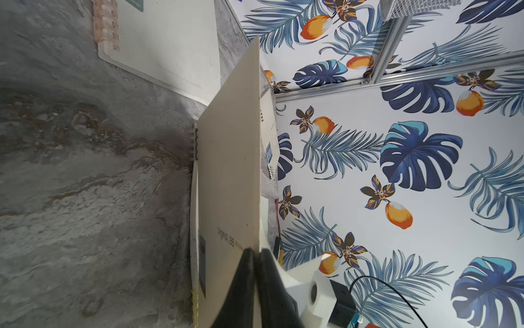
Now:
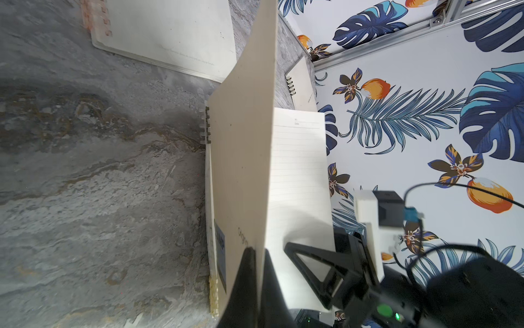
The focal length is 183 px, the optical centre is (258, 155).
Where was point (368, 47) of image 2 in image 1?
[318, 90]
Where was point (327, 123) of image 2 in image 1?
[284, 149]
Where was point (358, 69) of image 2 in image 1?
[310, 106]
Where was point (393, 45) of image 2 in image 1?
[336, 93]
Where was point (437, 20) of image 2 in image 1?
[366, 81]
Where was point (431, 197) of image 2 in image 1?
[362, 217]
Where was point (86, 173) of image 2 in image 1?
[75, 188]
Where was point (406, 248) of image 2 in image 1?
[345, 261]
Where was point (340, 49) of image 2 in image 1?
[297, 88]
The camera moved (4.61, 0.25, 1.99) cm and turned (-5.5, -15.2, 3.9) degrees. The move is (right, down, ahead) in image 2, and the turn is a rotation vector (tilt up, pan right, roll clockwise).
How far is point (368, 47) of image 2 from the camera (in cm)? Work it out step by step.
Same point in image 1: (318, 90)
Lens distortion: small, but non-square pixels can throw off triangulation
Estimated depth ≈ 66.4 cm
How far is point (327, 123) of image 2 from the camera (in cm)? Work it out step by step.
Same point in image 1: (284, 149)
Lens distortion: small
Corrected for the turn = (284, 149) rotated by (5.5, 15.2, -3.9) degrees = (336, 126)
Shift in x = 336 − 327 = 9 px, too small to triangulate
Estimated depth ≈ 75.8 cm
